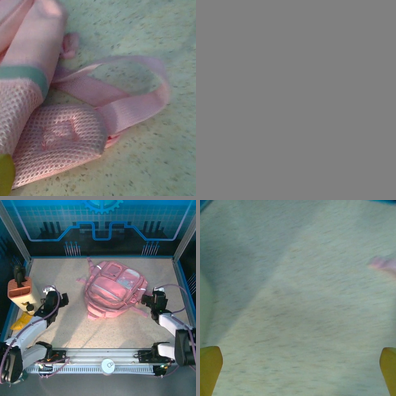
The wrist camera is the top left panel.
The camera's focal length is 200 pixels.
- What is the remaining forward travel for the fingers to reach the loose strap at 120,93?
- Looks like 99 millimetres.
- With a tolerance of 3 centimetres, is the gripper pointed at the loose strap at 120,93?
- yep
